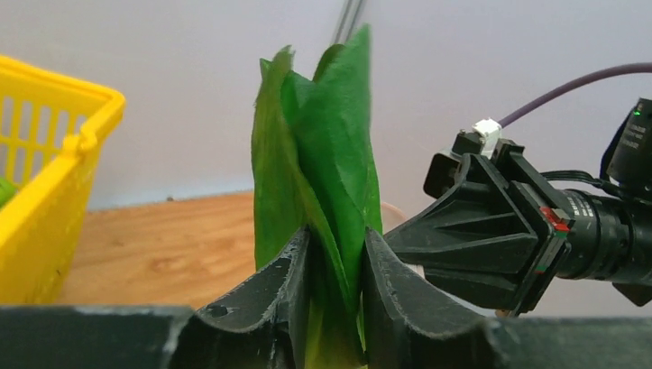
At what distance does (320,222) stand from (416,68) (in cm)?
69.7

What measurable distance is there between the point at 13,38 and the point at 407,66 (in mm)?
601

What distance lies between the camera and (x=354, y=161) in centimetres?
11.5

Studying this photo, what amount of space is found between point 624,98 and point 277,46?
0.578 metres

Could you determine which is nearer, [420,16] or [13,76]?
[13,76]

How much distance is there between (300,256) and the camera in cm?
11.0

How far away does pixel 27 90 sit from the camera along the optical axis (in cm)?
39.6

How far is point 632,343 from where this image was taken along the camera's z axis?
0.032 meters

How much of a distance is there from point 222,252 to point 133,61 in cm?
31.5

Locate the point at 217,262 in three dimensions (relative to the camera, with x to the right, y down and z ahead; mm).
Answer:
(-167, 122, 609)

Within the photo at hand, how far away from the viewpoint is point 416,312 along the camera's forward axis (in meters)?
0.074

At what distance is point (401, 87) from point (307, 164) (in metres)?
0.698

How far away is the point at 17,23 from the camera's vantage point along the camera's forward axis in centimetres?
47.0

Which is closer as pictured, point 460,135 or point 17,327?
point 17,327

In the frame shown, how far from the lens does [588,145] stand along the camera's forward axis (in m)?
0.575

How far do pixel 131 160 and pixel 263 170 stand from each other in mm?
600

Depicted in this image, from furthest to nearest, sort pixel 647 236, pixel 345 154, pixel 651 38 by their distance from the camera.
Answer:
pixel 651 38 > pixel 647 236 > pixel 345 154

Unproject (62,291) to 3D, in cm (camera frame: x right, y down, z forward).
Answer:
(-31.2, 12.7, 46.8)

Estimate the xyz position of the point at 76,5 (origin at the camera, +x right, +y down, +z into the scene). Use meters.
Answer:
(-0.312, -0.223, 0.499)

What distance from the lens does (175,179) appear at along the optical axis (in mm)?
734

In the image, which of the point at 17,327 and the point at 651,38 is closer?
the point at 17,327

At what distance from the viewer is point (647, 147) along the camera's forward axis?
224 mm

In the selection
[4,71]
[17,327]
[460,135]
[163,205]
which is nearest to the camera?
[17,327]
